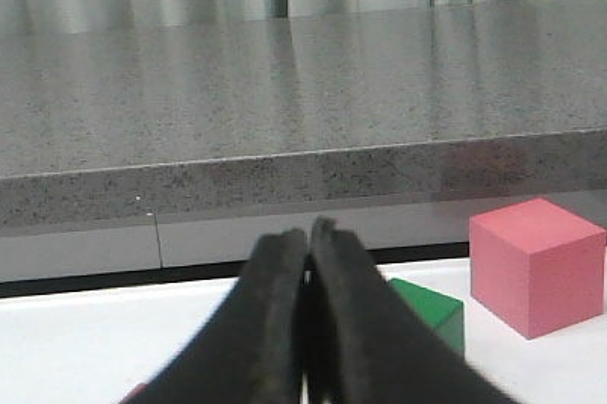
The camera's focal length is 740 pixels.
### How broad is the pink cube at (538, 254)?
8.3 centimetres.

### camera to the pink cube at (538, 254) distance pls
45.3 centimetres.

